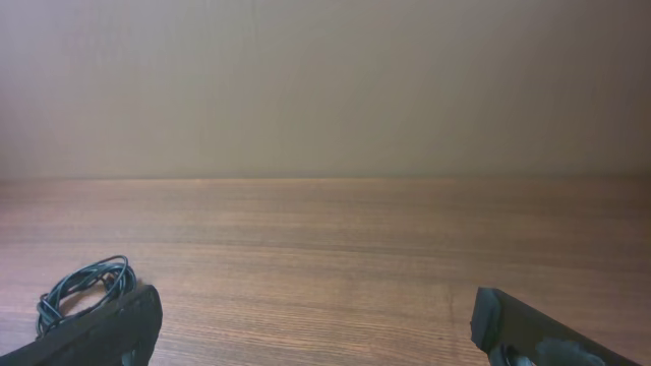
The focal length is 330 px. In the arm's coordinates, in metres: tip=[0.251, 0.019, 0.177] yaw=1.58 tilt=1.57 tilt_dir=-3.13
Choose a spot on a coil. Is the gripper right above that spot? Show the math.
Coil: at (84, 288)
Where the gripper would land: below the picture
Offset right in the picture ≈ -0.305 m
Offset up in the picture ≈ 0.233 m
Picture right, in the arm's axes = (cos(yaw), sin(yaw)) = (cos(1.58), sin(1.58)) = (-0.009, 1.000)
Picture up, in the arm's axes = (-sin(yaw), cos(yaw)) = (-1.000, -0.009)
Move = offset right · picture right + offset up · picture up = -0.305 · (-0.009, 1.000) + 0.233 · (-1.000, -0.009) = (-0.230, -0.307) m
Goal = tip + move = (0.251, 0.019) + (-0.230, -0.307) = (0.021, -0.288) m
Length of the move = √((-0.230)² + (-0.307)²) = 0.384 m
Lined up (within 0.02 m)? 0.384 ≥ 0.02, so no
